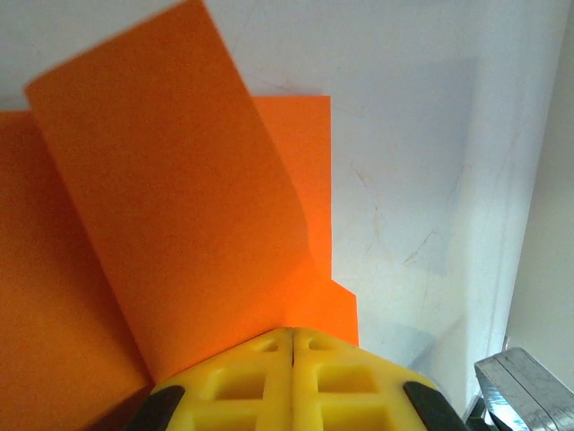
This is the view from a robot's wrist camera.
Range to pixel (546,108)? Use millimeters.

Roughly 483 mm

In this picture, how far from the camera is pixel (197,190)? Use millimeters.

Roughly 63 mm

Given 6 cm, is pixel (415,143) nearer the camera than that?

No

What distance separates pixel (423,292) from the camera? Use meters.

Roughly 0.190 m

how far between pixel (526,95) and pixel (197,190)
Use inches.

Roughly 15.4 in

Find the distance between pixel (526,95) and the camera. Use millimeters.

Roughly 341 mm

